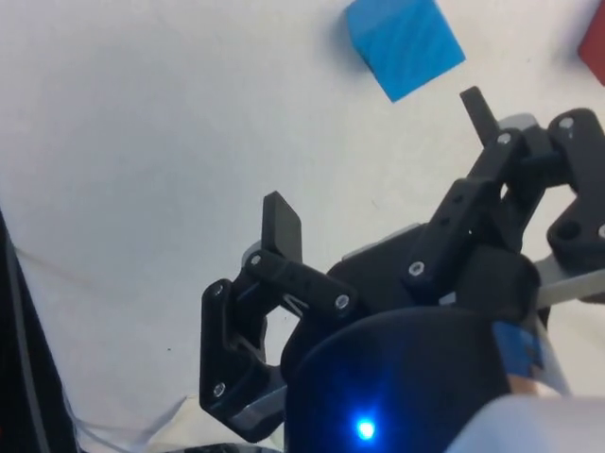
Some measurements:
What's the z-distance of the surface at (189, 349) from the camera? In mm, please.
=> Looks like 605mm.
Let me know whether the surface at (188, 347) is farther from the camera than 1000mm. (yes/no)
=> No.
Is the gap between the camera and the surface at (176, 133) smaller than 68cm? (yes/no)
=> Yes.
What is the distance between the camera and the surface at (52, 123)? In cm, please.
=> It's 42.3cm away.
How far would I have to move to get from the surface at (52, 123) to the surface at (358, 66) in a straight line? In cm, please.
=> I get 22.5cm.
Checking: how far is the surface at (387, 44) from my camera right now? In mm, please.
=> Around 329mm.
